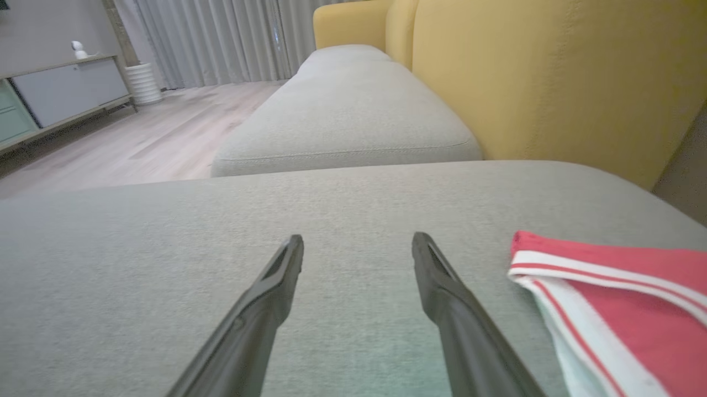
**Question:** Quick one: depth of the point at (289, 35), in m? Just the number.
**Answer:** 3.013

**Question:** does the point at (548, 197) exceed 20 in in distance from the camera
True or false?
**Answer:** false

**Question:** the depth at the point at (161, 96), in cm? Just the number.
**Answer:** 281.0

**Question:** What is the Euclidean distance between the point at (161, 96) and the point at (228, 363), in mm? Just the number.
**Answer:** 3664

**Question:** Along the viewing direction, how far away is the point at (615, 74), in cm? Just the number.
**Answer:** 38.8

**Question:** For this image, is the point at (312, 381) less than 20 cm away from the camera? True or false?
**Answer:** true

